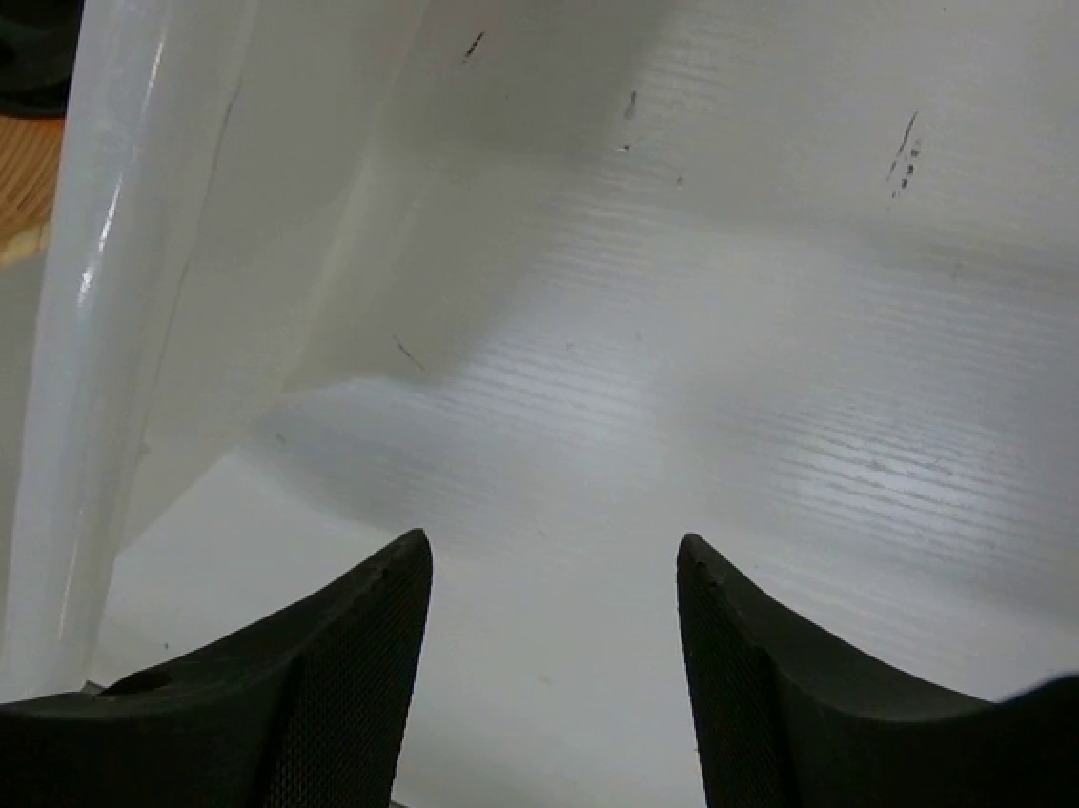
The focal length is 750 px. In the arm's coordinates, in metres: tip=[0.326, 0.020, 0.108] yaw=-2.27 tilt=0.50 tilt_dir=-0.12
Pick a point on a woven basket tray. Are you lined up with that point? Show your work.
Woven basket tray: at (6, 161)
Where the gripper would land: (654, 381)
Gap right in the image: about -0.198 m
Gap up in the image: about 0.062 m
Image right, in the arm's axes = (cos(yaw), sin(yaw)) = (cos(-2.27), sin(-2.27)) = (-0.644, -0.765)
Image up, in the arm's axes = (-sin(yaw), cos(yaw)) = (0.765, -0.644)
Move = gap right * image right + gap up * image up = -0.198 * (-0.644, -0.765) + 0.062 * (0.765, -0.644) = (0.175, 0.112) m
Goal = tip + move = (0.326, 0.020) + (0.175, 0.112) = (0.501, 0.132) m
Length of the move = sqrt(0.175^2 + 0.112^2) = 0.208 m
Lined up (within 0.02 m)? 0.208 >= 0.02, so no
